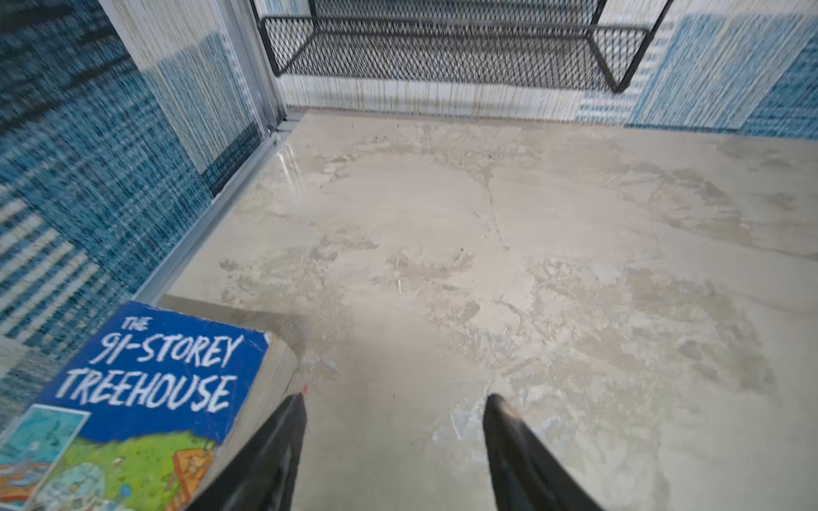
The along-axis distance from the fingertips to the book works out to 1.0 inches.
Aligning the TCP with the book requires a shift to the left.
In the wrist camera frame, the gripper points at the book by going down.
